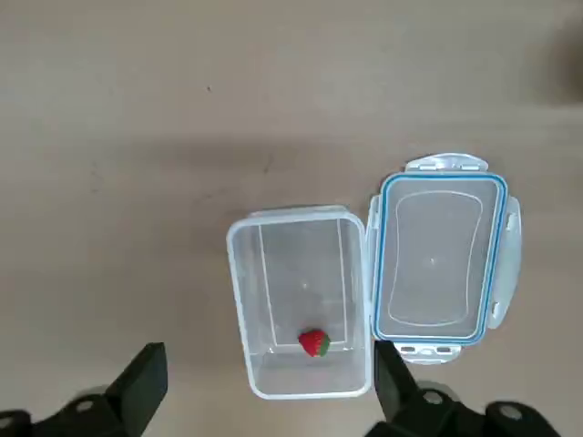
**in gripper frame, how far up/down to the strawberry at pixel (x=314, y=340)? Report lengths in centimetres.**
Down 11.8 cm

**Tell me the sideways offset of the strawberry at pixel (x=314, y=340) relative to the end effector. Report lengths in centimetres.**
Right 3.4 cm

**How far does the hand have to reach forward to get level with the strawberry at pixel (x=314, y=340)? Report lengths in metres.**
0.249 m

